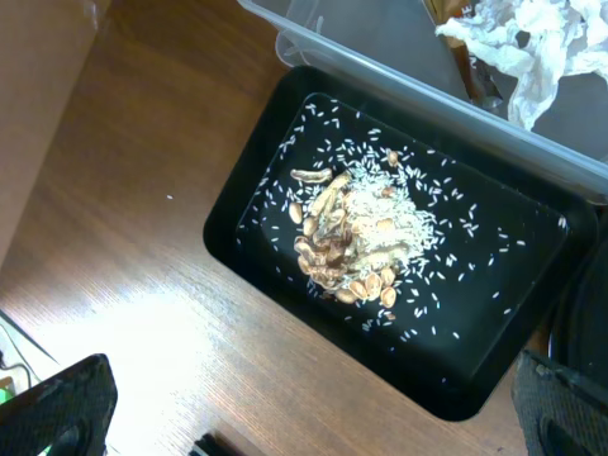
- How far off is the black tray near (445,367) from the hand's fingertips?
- Around 27.8 cm
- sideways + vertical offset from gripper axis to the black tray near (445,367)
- 10.6 cm to the right and 18.0 cm down
